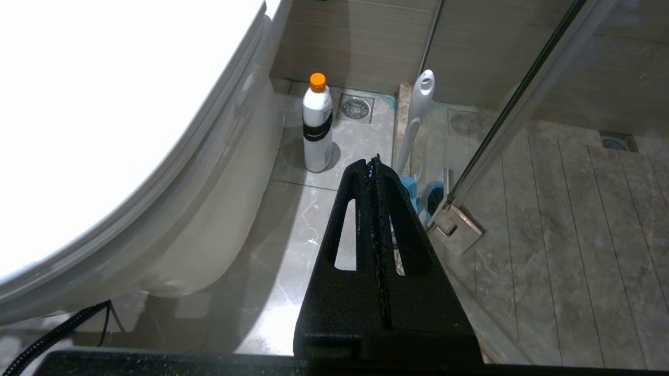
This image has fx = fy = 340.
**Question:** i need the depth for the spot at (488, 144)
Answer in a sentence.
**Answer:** The estimated depth of the spot at (488, 144) from the camera is 340 millimetres.

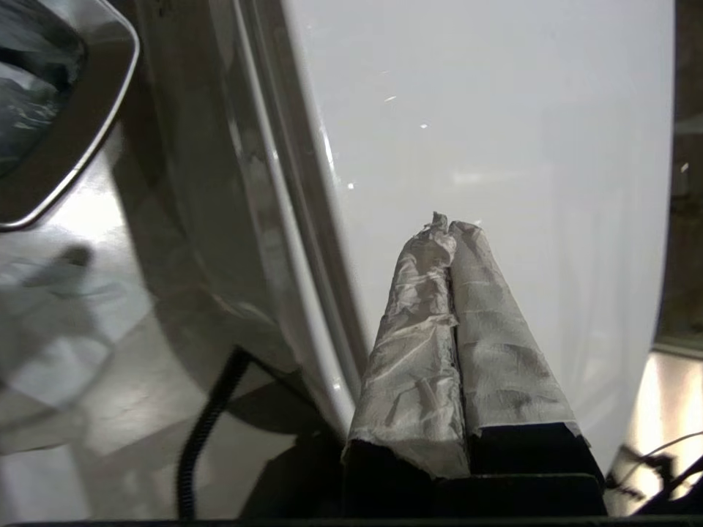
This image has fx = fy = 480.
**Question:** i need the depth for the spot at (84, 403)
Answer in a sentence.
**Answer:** The estimated depth of the spot at (84, 403) from the camera is 614 millimetres.

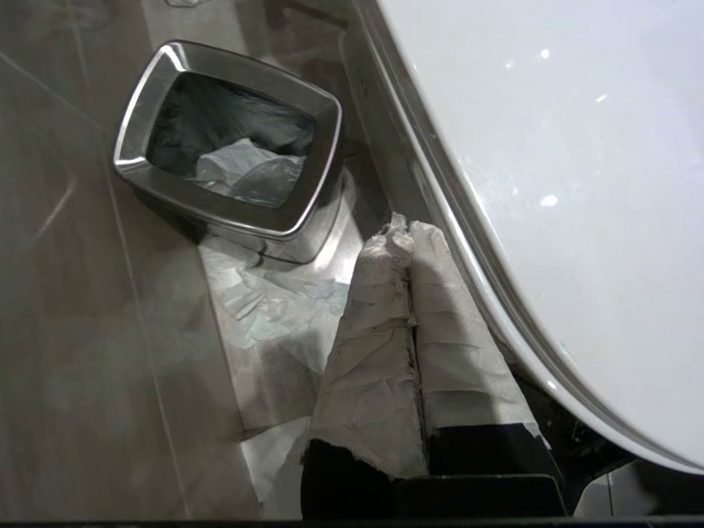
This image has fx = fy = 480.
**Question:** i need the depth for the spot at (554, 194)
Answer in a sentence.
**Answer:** The estimated depth of the spot at (554, 194) from the camera is 354 millimetres.

